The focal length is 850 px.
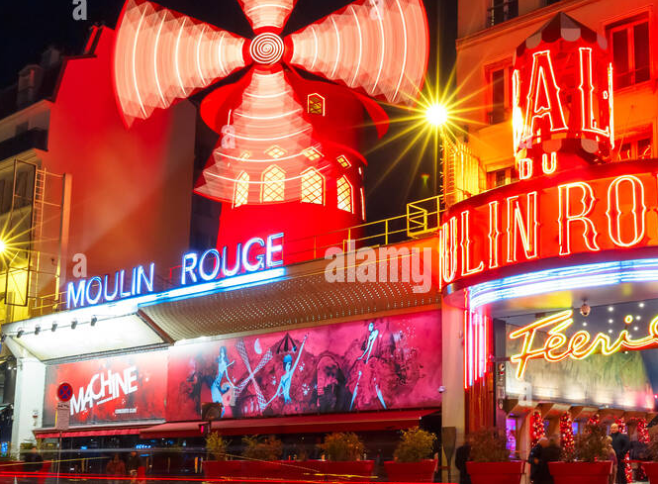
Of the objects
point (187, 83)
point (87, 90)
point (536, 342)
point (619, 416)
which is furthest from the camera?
point (87, 90)

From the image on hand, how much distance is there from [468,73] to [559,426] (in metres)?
9.56

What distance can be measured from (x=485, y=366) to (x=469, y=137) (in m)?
6.00

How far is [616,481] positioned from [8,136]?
31.2 meters

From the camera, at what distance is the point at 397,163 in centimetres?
3136

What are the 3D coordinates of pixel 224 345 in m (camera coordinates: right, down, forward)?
(-3.35, 3.34, 27.34)

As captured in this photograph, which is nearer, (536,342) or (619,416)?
(536,342)

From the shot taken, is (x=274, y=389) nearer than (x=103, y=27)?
Yes

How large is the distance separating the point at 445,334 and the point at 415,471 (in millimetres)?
6607

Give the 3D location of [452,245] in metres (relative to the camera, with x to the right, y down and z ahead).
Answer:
(2.73, 0.09, 18.65)

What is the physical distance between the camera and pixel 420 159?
30728mm

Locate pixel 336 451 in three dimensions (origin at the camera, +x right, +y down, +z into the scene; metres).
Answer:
(0.15, 3.90, 15.58)

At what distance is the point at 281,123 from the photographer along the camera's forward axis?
2834cm

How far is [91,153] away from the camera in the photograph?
36.9 m

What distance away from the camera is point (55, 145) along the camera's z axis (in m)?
35.8

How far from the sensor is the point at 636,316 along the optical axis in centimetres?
2067

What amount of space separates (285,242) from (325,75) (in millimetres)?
5893

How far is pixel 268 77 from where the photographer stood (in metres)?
28.8

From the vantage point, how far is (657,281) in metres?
16.2

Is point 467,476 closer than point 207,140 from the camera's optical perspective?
Yes

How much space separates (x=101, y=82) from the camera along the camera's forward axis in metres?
38.4

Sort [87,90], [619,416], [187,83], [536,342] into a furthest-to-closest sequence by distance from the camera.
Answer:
1. [87,90]
2. [187,83]
3. [619,416]
4. [536,342]

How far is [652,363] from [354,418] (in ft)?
34.6
